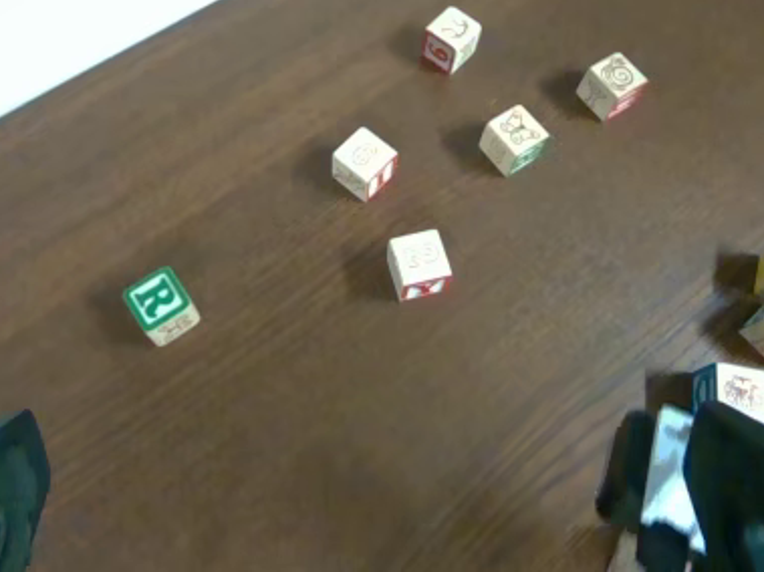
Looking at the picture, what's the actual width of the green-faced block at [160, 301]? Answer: 1.2 inches.
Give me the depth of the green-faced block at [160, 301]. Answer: 14.6 inches.
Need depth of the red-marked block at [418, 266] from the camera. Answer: 15.3 inches.
